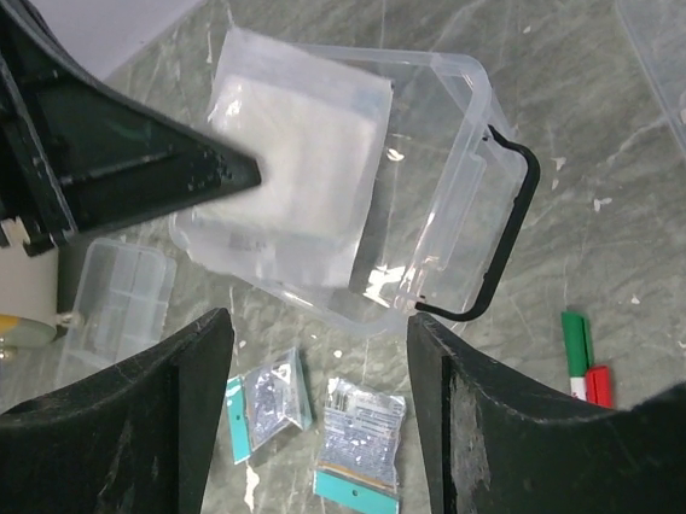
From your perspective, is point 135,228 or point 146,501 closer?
point 146,501

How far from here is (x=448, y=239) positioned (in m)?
0.249

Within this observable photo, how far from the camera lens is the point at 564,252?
325 millimetres

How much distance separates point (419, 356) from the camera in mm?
103

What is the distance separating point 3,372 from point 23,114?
2.370 feet

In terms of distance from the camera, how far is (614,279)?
306mm

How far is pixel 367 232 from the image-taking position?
1.352ft

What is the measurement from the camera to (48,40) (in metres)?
0.175

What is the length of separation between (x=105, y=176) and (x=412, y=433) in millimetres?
156

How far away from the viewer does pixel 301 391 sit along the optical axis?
40.4 cm

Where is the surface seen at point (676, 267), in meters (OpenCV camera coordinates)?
(0.204, 0.006, 0.289)

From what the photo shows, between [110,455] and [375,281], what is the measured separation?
343 mm

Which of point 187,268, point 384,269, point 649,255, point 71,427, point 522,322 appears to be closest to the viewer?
point 71,427

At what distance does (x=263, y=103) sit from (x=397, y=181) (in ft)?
0.703

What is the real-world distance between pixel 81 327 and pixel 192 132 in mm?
526

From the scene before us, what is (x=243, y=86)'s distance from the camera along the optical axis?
20.6 cm

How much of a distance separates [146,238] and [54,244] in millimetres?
424

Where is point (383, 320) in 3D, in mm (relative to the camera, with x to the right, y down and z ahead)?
(21, 34, 252)

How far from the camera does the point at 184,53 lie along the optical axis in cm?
61.8

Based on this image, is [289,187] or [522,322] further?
[522,322]

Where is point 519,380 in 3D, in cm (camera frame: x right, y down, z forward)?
(3.4, 2.3, 9.0)

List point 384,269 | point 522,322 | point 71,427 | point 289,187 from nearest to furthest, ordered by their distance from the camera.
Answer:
point 71,427 < point 289,187 < point 522,322 < point 384,269
